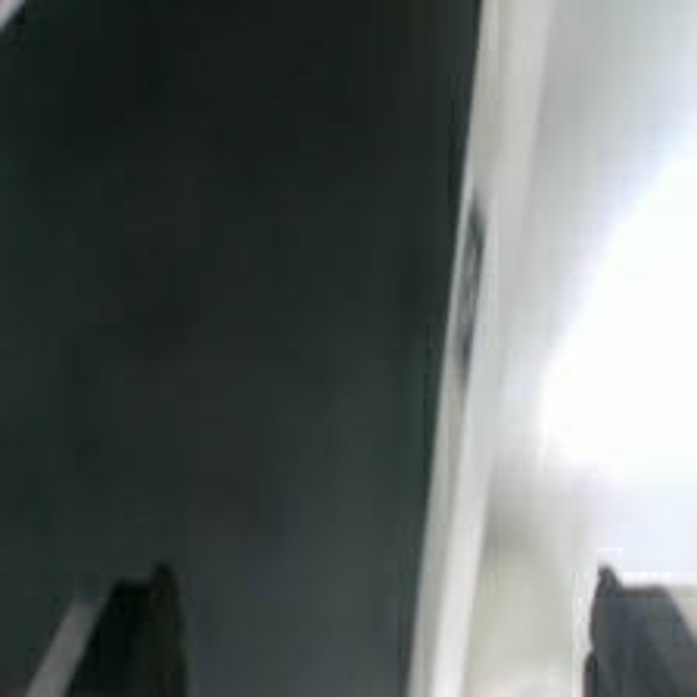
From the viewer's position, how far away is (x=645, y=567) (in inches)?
5.26

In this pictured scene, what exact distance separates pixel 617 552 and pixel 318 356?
86 millimetres

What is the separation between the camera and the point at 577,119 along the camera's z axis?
0.111m

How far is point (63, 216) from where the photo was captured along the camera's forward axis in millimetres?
123

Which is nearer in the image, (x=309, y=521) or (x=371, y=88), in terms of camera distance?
(x=371, y=88)

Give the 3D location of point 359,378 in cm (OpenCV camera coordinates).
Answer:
(0.2, 0.5, 12.8)

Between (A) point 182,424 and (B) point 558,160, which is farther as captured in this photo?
(A) point 182,424

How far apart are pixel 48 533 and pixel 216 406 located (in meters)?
0.057

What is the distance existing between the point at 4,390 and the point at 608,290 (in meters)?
0.158

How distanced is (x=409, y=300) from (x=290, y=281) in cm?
3.0

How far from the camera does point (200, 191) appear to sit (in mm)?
120

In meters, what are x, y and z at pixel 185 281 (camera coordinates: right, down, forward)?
(-0.043, -0.009, 0.125)

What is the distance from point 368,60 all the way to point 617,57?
55 mm

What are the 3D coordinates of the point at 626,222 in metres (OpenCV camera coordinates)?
(0.064, -0.016, 0.115)

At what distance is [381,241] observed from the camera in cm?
12.0

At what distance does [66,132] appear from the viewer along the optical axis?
119 mm

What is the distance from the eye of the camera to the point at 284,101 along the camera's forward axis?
4.51 inches

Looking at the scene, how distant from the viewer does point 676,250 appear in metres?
0.116

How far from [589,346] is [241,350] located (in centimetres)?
8.8

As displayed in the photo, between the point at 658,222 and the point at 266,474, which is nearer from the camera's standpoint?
the point at 658,222

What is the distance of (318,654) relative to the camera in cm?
14.6
